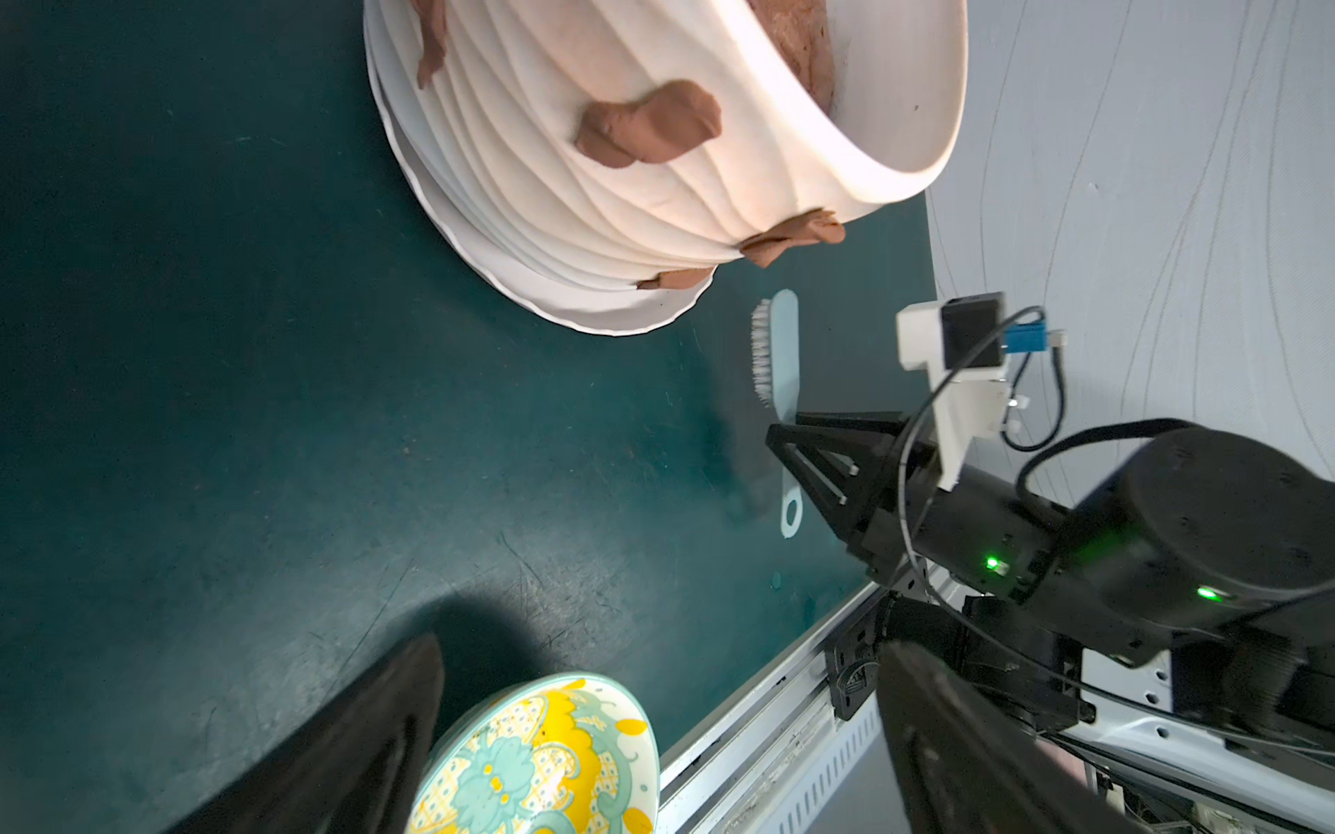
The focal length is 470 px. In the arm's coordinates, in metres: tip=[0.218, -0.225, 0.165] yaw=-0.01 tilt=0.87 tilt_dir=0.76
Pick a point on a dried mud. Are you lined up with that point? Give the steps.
Dried mud: at (651, 129)
Going straight down, the gripper lands at: (443, 552)
Offset right in the picture ≈ 0.006 m
Offset up in the picture ≈ 0.118 m
Picture right, in the arm's axes = (cos(yaw), sin(yaw)) = (cos(-0.01), sin(-0.01)) = (1.000, -0.010)
Picture up, in the arm's axes = (-sin(yaw), cos(yaw)) = (0.010, 1.000)
Move = offset right × picture right + offset up × picture up = 0.006 × (1.000, -0.010) + 0.118 × (0.010, 1.000) = (0.007, 0.118) m
Goal = tip + move = (0.218, -0.225) + (0.007, 0.118) = (0.225, -0.107) m
Length of the move = √(0.007² + 0.118²) = 0.118 m
Lined up (within 0.02 m)? 0.118 ≥ 0.02, so no
